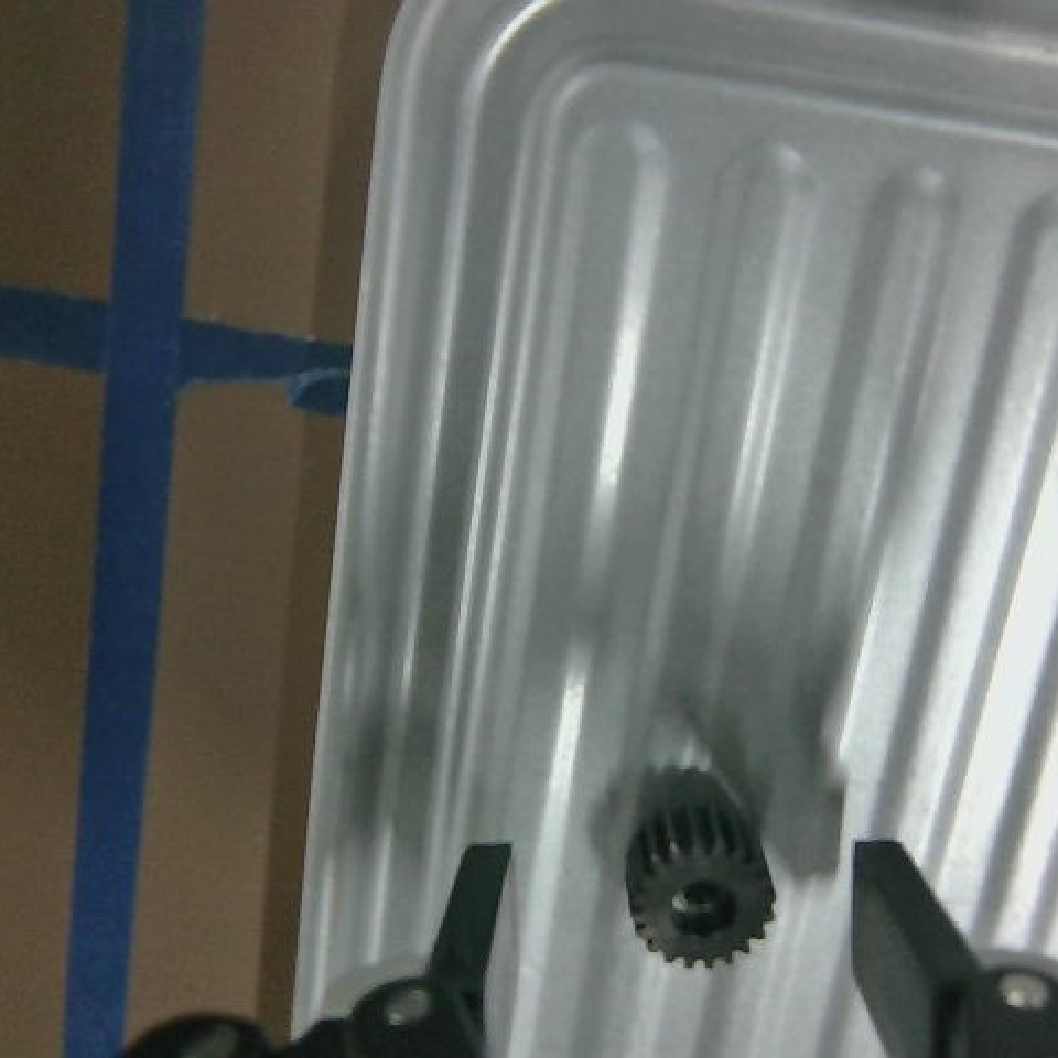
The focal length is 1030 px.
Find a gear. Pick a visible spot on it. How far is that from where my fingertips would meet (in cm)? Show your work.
Where the fingertips would meet: at (681, 898), depth ≈ 16.0 cm
Gear: at (697, 869), depth ≈ 14.7 cm
Ahead = object depth − fingertip depth = 14.7 − 16.0 = -1.3 cm
Right of the fingertips ≈ 0.1 cm
Down from the fingertips ≈ -0.9 cm
Straight-line distance = √(ahead² + right² + down²) = √((-1.3)² + 0.1² + (-0.9)²) = 1.6 cm
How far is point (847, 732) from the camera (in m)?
0.157
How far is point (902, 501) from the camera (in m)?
0.149
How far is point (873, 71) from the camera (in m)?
0.135
